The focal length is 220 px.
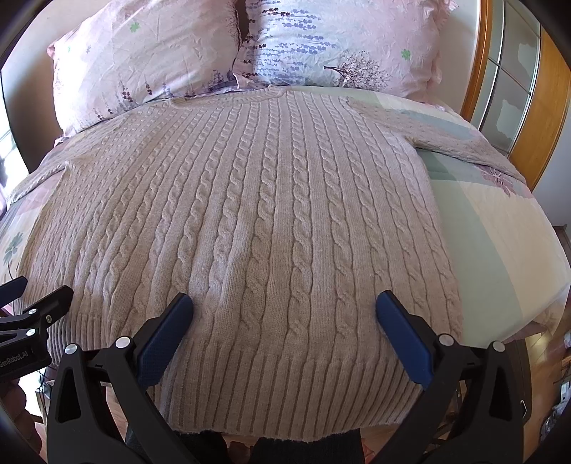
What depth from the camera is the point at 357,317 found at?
0.329ft

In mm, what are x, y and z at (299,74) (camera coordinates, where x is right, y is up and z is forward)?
(28, 306, 342)

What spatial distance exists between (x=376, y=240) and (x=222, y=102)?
32.6 centimetres

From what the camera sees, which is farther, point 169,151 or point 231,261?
point 169,151

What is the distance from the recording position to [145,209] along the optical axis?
14.6 centimetres

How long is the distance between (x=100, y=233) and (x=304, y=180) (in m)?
0.169

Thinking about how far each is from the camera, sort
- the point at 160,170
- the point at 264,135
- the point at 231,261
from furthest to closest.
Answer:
the point at 264,135, the point at 160,170, the point at 231,261

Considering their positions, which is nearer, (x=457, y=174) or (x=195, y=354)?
(x=195, y=354)

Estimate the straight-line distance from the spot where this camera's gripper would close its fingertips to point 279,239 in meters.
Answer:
0.033

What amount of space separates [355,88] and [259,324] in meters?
0.461

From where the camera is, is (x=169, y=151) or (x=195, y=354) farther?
(x=169, y=151)

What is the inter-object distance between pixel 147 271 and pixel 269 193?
0.324 ft

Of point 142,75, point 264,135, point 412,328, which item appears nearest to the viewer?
point 412,328

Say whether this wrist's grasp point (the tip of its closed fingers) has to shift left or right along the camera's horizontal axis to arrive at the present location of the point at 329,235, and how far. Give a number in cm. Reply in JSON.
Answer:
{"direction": "right", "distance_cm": 2.6}

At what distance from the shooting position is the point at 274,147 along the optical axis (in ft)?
0.648

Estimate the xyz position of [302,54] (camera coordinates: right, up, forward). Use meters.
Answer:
(0.032, 0.336, 0.313)

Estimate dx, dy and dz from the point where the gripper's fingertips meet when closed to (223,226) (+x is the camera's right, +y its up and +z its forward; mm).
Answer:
(-40, 41, 7)

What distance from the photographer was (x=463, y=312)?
9.8 centimetres

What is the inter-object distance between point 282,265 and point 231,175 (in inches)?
3.57

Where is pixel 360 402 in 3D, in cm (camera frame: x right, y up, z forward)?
(3.5, -7.8, 7.4)

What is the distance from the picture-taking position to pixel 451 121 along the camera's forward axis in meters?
0.324

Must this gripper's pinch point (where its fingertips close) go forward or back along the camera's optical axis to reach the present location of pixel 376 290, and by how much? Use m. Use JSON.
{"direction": "back", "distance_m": 0.020}

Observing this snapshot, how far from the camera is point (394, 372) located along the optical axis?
0.081 m

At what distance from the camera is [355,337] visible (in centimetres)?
9.4

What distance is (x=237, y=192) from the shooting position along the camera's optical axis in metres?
0.157

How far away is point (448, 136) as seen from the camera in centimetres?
25.8

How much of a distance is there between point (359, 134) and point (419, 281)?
0.180 m
